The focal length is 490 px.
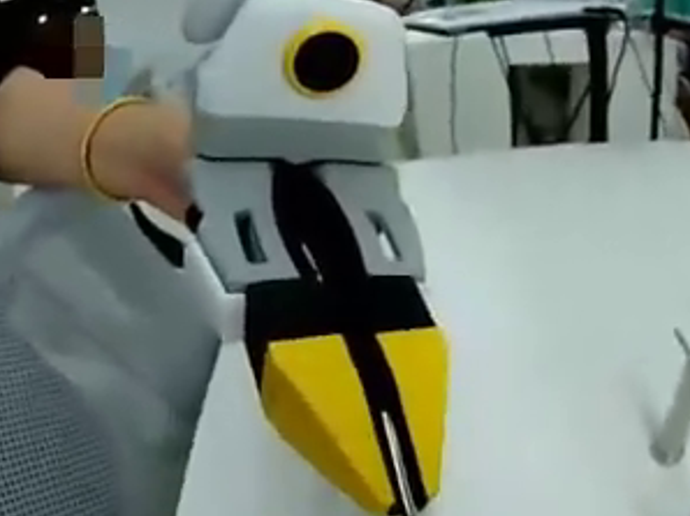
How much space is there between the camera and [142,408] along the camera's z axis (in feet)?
0.939

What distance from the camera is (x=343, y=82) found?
157mm

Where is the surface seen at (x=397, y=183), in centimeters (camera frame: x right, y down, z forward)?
(1.9, -2.9, 18.5)

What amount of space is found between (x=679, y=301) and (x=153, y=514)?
1.212 feet

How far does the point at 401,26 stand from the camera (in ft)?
0.502

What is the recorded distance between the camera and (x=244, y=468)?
233 millimetres

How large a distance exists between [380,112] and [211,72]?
61 millimetres

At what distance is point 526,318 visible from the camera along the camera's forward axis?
0.954 feet

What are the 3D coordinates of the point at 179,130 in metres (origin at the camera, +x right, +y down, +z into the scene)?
(-0.082, -0.065, 0.229)

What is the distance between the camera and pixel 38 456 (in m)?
0.206

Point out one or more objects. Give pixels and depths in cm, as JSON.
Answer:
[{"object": "thin cotter pin", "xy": [404, 498], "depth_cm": 10.2}]

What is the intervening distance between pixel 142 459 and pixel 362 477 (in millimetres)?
226

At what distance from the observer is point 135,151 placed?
0.789ft

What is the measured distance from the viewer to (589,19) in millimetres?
517

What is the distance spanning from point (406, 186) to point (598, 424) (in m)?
0.339

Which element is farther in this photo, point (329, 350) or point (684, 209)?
point (684, 209)

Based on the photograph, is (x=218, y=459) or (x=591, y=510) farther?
(x=218, y=459)

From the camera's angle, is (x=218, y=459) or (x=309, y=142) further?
(x=218, y=459)
